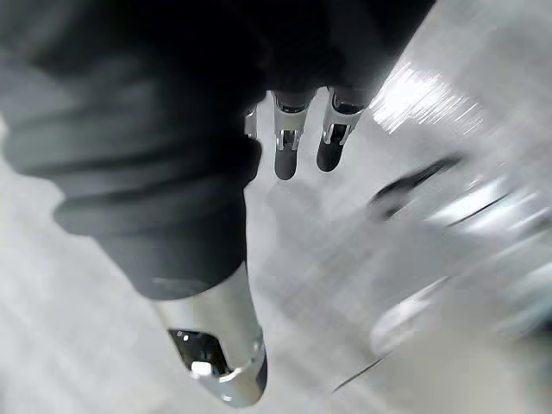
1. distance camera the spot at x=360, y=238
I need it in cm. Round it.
approximately 59cm
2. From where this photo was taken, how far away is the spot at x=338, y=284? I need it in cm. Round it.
approximately 60cm
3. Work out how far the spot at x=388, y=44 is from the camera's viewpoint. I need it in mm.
approximately 77mm
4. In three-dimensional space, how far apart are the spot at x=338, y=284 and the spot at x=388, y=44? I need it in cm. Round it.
approximately 58cm
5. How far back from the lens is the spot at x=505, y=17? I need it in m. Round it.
approximately 0.48m
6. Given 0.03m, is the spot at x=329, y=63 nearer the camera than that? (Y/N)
N
